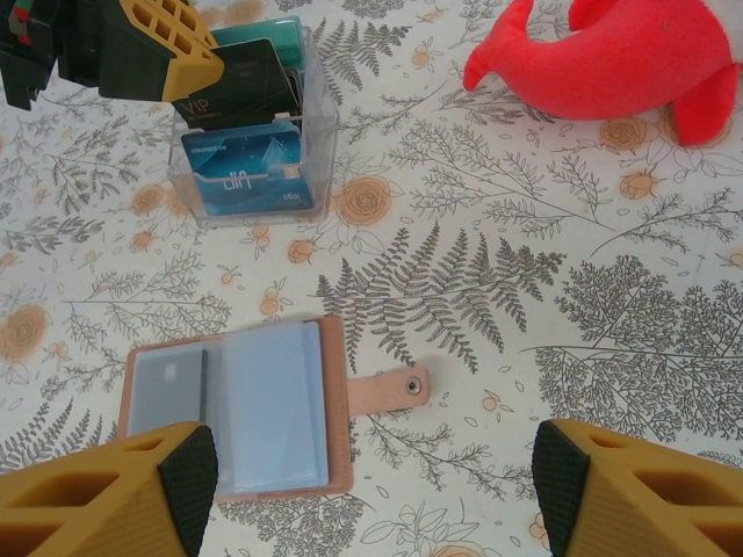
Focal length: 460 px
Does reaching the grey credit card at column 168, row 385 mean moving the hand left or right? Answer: left
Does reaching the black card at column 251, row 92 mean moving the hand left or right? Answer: left
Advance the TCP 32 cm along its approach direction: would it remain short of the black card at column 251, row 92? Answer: no
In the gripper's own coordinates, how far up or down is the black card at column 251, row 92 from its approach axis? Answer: 49 mm up
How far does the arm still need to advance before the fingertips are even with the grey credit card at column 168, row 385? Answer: 169 mm
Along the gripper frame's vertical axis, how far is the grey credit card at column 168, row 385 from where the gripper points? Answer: 125 mm down
